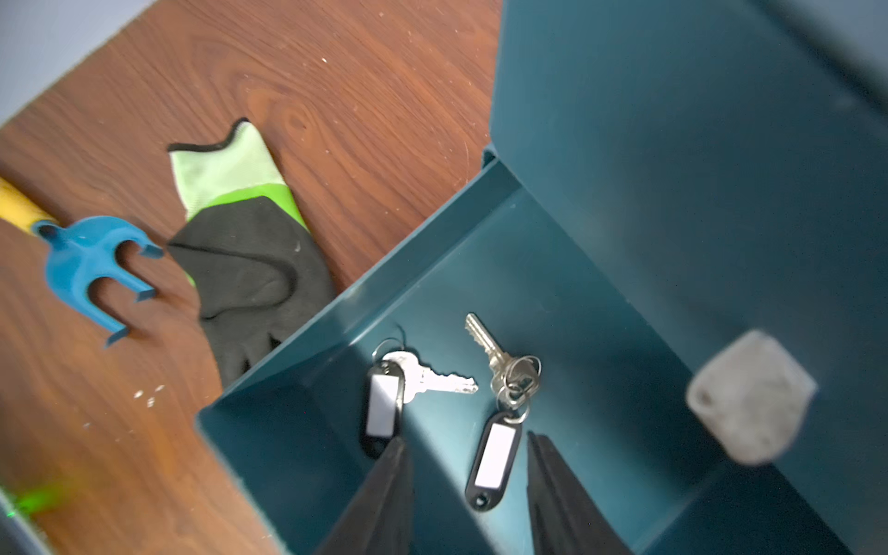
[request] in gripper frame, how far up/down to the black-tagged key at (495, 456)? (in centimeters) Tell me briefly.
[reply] The gripper should go 7.1 centimeters down.
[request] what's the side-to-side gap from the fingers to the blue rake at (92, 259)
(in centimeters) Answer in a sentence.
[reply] The lateral move that lines the hand up with the blue rake at (92, 259) is 28.9 centimeters to the left.
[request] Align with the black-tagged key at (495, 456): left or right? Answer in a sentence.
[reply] In the photo, the black-tagged key at (495, 456) is found to the right of the gripper.
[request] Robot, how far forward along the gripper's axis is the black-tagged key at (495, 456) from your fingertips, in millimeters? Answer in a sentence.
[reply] The fingertips would draw level with the black-tagged key at (495, 456) after a forward move of 50 millimeters.
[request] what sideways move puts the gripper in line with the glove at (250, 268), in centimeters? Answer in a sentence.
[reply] Relative to the jaws, the side-to-side position of the glove at (250, 268) is 16.6 centimeters to the left.
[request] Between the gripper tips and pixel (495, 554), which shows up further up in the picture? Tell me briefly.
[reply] The gripper tips are further up in the picture.
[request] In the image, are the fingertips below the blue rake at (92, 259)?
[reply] Yes.
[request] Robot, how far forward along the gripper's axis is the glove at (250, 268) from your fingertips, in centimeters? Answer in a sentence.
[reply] Counting only the direction the gripper points, the glove at (250, 268) is ahead of the jaw tips by 16.5 centimeters.
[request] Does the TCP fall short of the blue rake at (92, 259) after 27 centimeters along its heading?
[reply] No.
